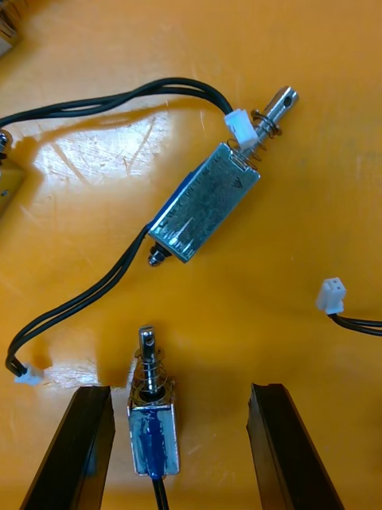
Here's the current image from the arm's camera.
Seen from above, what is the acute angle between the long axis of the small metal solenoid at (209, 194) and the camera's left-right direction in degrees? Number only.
54
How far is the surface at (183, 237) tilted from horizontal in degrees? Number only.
3
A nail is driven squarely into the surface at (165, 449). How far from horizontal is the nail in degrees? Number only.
79
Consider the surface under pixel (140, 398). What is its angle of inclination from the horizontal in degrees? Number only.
55
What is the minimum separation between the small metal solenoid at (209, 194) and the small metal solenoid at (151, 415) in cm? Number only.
2.1
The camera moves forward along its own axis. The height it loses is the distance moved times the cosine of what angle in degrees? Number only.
16
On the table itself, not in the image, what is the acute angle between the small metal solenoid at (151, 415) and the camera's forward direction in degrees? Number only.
5
